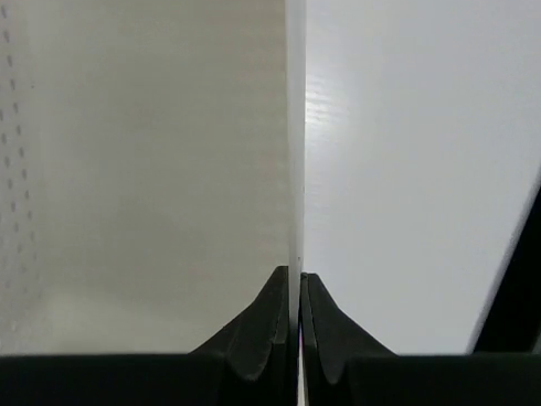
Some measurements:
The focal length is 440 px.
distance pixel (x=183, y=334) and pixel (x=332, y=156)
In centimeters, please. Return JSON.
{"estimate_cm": 15.5}
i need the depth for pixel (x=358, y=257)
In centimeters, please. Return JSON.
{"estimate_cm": 34.0}
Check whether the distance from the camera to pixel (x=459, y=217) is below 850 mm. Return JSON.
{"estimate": true}
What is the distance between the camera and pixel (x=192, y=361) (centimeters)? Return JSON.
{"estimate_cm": 3.3}
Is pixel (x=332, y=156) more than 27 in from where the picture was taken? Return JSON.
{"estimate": false}
